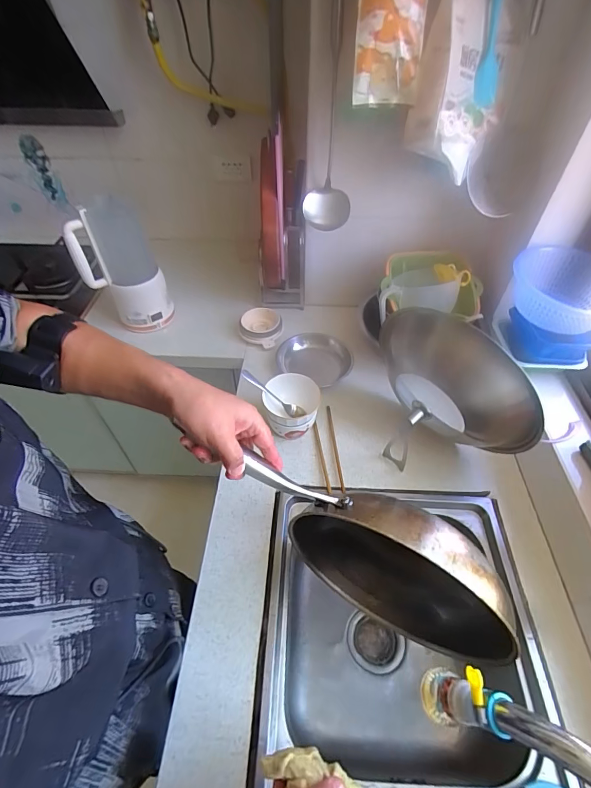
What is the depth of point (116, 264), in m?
0.875
